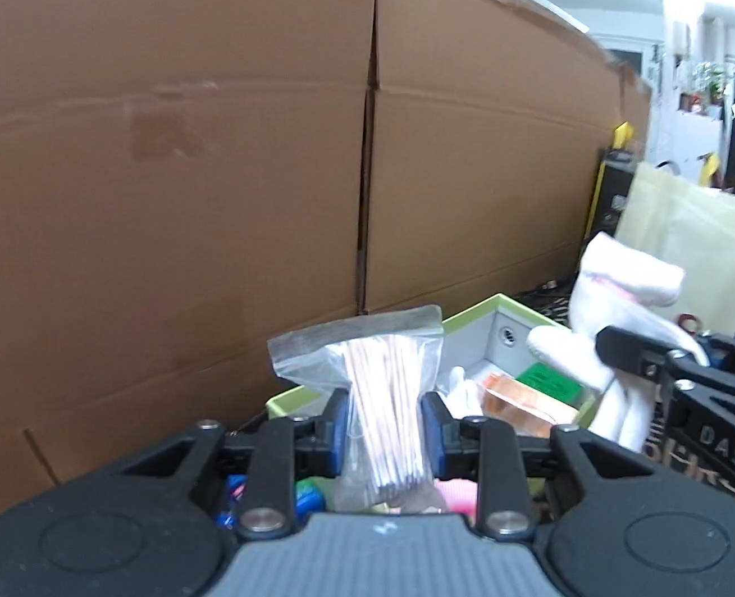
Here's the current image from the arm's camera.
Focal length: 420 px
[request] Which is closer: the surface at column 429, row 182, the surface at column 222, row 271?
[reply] Measured from the camera, the closer of the surface at column 429, row 182 and the surface at column 222, row 271 is the surface at column 222, row 271.
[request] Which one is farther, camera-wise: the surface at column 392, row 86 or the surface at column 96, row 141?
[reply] Depth comparison of the surface at column 392, row 86 and the surface at column 96, row 141: the farther is the surface at column 392, row 86.
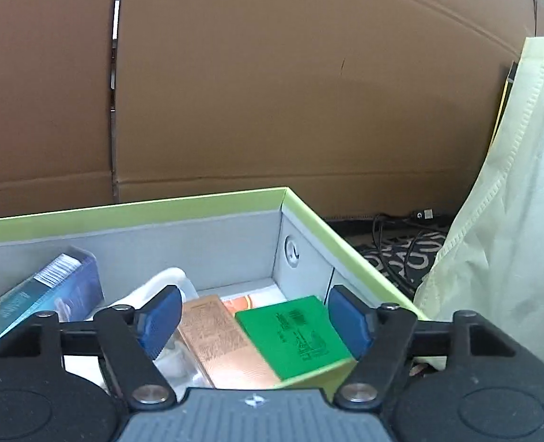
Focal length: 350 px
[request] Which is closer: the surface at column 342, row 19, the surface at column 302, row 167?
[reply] Measured from the camera, the closer of the surface at column 342, row 19 and the surface at column 302, row 167 is the surface at column 342, row 19.
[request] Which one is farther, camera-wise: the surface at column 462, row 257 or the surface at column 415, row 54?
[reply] Depth comparison of the surface at column 462, row 257 and the surface at column 415, row 54: the farther is the surface at column 415, row 54.
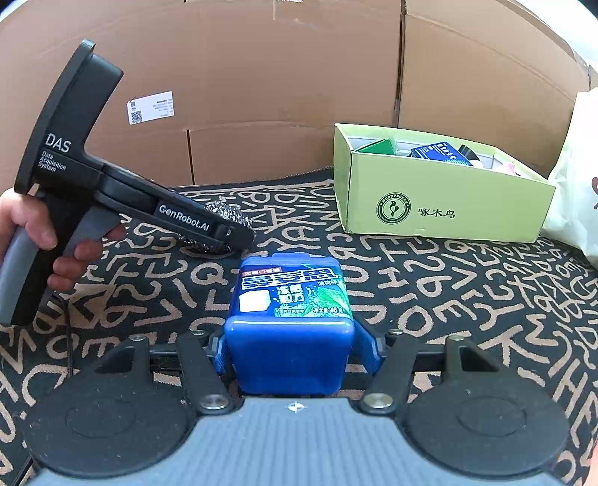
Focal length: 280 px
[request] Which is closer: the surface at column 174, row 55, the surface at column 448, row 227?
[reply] Measured from the camera, the closer of the surface at column 174, row 55 and the surface at column 448, row 227 is the surface at column 448, row 227.
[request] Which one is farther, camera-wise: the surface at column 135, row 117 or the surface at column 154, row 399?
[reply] Depth comparison of the surface at column 135, row 117 and the surface at column 154, row 399: the farther is the surface at column 135, row 117.
